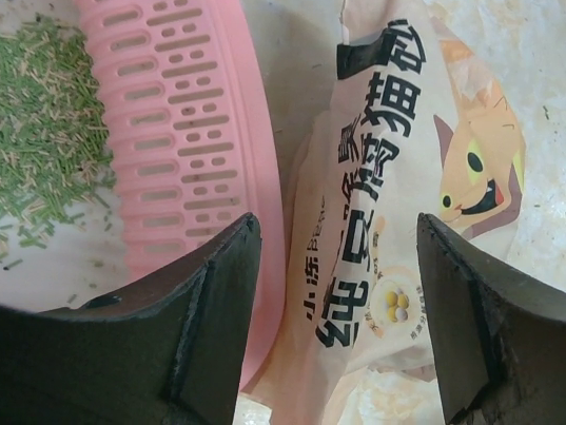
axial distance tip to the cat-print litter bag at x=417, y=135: 0.052 m
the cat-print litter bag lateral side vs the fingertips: Right
